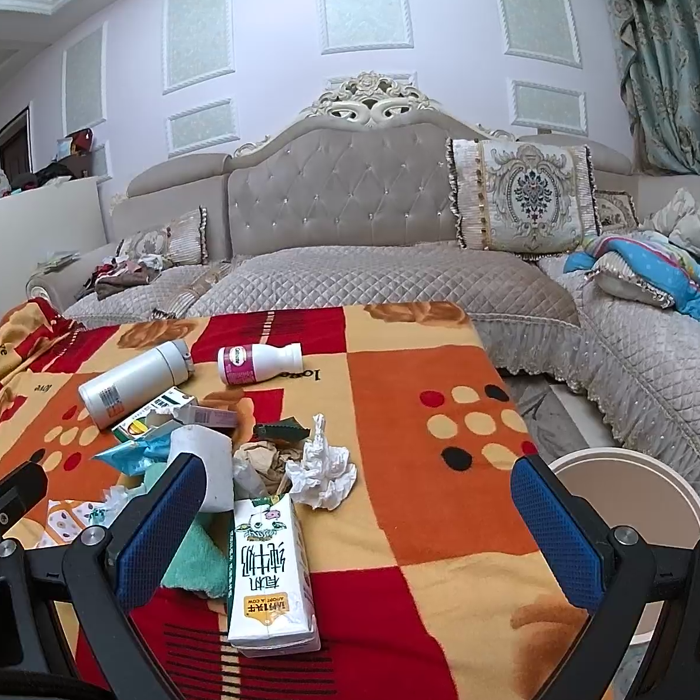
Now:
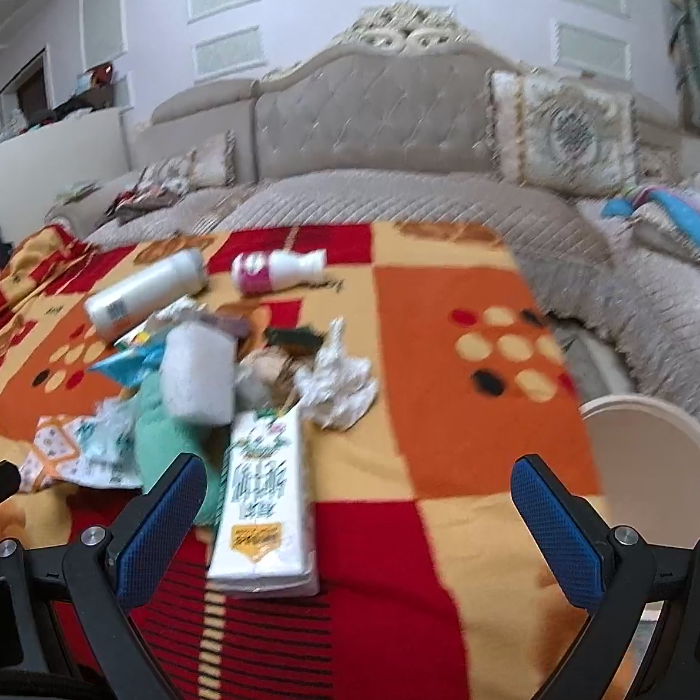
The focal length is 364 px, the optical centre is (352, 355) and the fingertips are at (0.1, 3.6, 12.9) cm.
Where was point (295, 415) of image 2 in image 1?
[288, 501]
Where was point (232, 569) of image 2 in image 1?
[248, 632]
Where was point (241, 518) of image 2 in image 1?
[252, 590]
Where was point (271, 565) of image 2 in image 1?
[281, 627]
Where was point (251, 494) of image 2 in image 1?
[258, 570]
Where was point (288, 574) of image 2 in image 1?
[297, 633]
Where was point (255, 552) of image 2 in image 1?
[267, 617]
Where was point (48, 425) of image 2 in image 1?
[59, 508]
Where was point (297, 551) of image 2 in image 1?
[302, 614]
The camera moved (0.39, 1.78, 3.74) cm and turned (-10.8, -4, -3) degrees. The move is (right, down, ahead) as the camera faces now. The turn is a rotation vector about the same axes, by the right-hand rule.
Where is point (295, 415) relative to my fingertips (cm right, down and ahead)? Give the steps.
Match in image 1: (288, 501)
Lens distortion: too large to triangulate
Depth ≈ 23.1 cm
Right of the camera = (x − centre x) × depth / focal length = (295 − 352) × 23.1 / 364 = -3.6 cm
Down from the camera = (y − centre y) × depth / focal length = (415 − 355) × 23.1 / 364 = 3.8 cm
Offset = (right, down, depth) − fingertips = (-3.6, 3.8, 23.1) − (0.1, 3.6, 12.9) = (-3.7, 0.2, 10.2) cm
Between the fingers? no
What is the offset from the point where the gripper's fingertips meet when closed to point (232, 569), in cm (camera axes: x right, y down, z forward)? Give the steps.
Match in image 1: (248, 632)
Lens distortion: too large to triangulate
Depth ≈ 14.3 cm
Right of the camera ≈ -5.7 cm
Down from the camera ≈ 10.1 cm
Offset = (right, down, depth) − fingertips = (-5.7, 10.1, 14.3) − (0.1, 3.6, 12.9) = (-5.8, 6.5, 1.4) cm
Between the fingers? no
